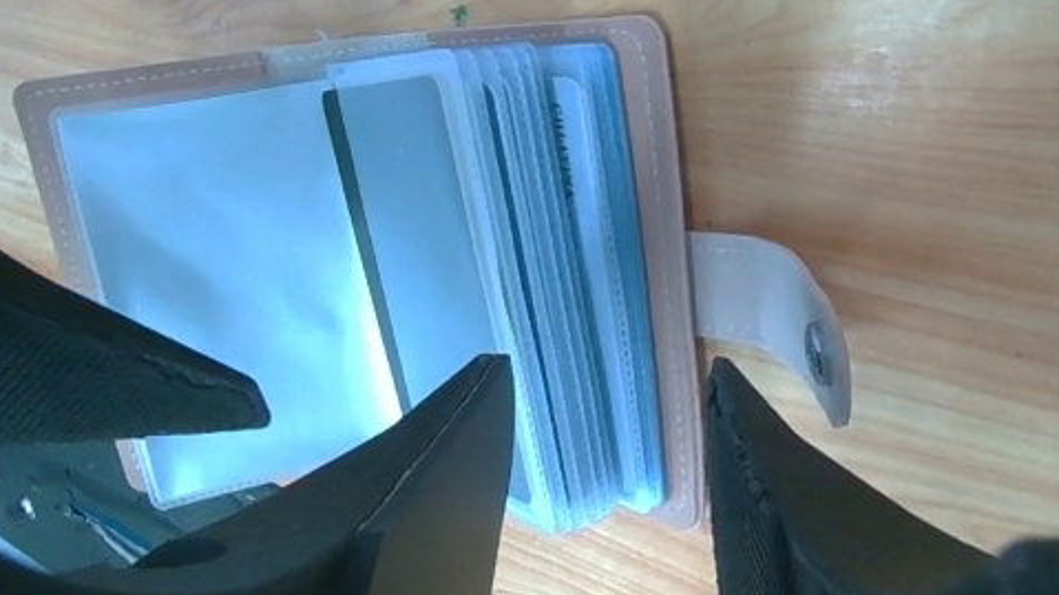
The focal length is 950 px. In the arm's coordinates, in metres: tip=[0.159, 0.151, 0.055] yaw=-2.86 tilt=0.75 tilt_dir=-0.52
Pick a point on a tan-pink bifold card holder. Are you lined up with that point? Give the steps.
Tan-pink bifold card holder: pixel (370, 209)
Going straight down, the gripper lands at: (722, 296)
Error right in the picture ~ -0.079 m
Error up in the picture ~ 0.007 m
Picture right, in the arm's axes = (cos(yaw), sin(yaw)) = (cos(-2.86), sin(-2.86)) = (-0.961, -0.278)
Picture up, in the arm's axes = (-sin(yaw), cos(yaw)) = (0.278, -0.961)
Move = error right * picture right + error up * picture up = -0.079 * (-0.961, -0.278) + 0.007 * (0.278, -0.961) = (0.078, 0.015) m
Goal = tip + move = (0.159, 0.151) + (0.078, 0.015) = (0.237, 0.166) m
Length of the move = sqrt(0.078**2 + 0.015**2) = 0.079 m
Lined up (within 0.02 m)? 0.079 >= 0.02, so no
